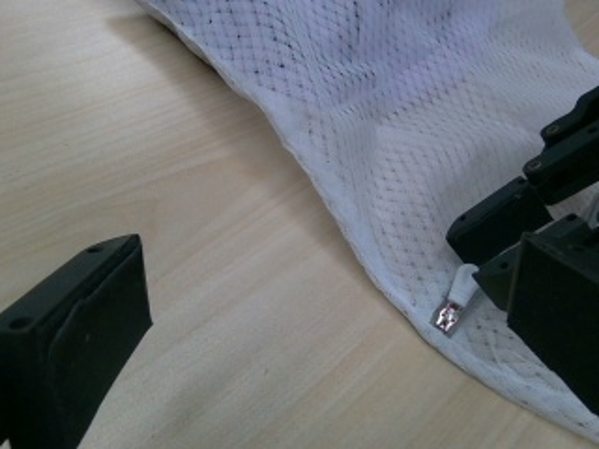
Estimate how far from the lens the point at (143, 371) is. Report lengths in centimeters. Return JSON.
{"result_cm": 15.0}

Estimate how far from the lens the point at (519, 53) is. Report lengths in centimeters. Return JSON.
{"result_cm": 29.3}

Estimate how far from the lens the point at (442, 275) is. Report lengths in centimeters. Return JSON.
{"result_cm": 19.2}

